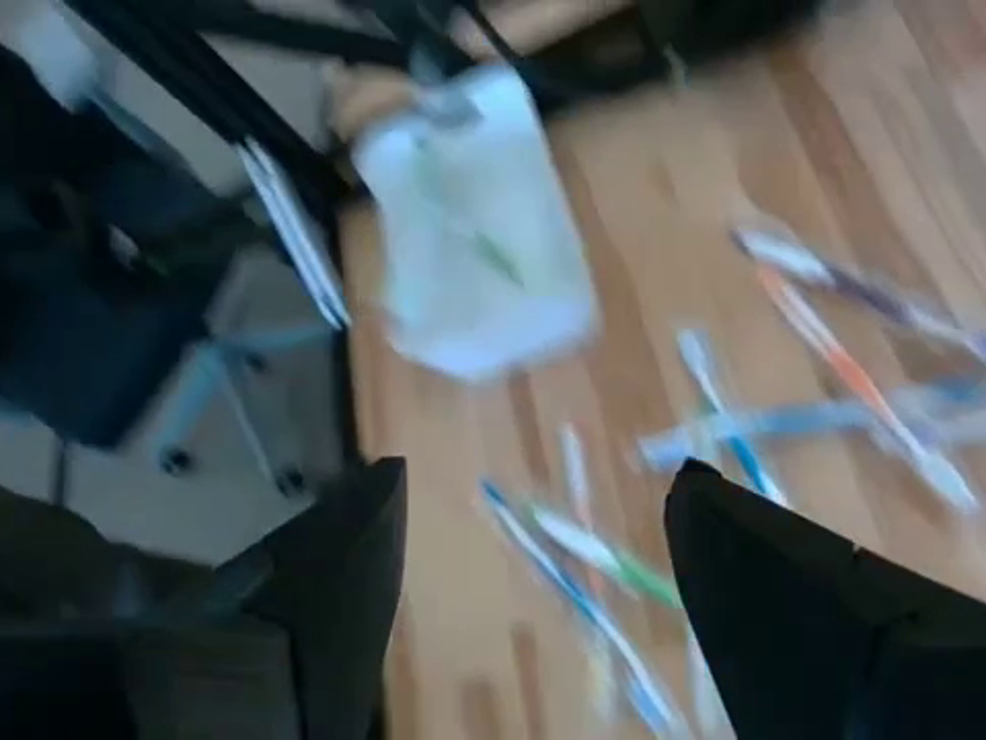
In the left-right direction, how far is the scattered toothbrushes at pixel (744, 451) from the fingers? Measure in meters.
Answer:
0.15 metres to the right
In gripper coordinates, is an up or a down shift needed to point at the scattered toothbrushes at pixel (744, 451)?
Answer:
Down
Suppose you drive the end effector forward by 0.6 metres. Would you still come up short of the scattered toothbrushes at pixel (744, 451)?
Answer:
Nope
